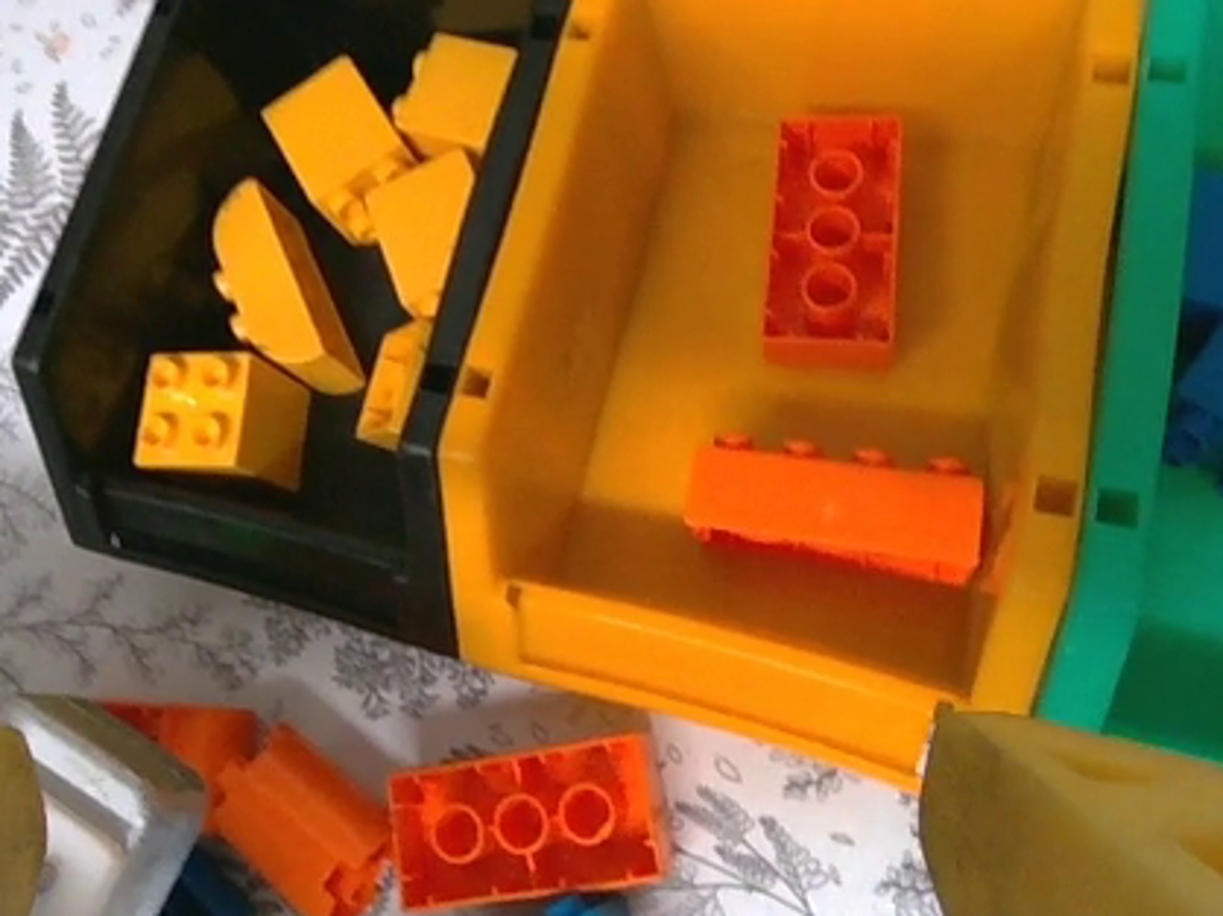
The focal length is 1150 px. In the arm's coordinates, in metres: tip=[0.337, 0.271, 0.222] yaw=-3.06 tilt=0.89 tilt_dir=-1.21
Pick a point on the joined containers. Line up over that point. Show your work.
Joined containers: at (653, 340)
Going straight down, the gripper lands at: (755, 805)
Error right in the picture ≈ -0.013 m
Error up in the picture ≈ 0.118 m
Picture right, in the arm's axes = (cos(yaw), sin(yaw)) = (cos(-3.06), sin(-3.06)) = (-0.997, -0.082)
Picture up, in the arm's axes = (-sin(yaw), cos(yaw)) = (0.082, -0.997)
Move = error right × picture right + error up × picture up = -0.013 × (-0.997, -0.082) + 0.118 × (0.082, -0.997) = (0.023, -0.117) m
Goal = tip + move = (0.337, 0.271) + (0.023, -0.117) = (0.360, 0.154) m
Length of the move = √(0.023² + (-0.117)²) = 0.119 m
Lined up before the move (within 0.02 m)? 0.119 ≥ 0.02, so no
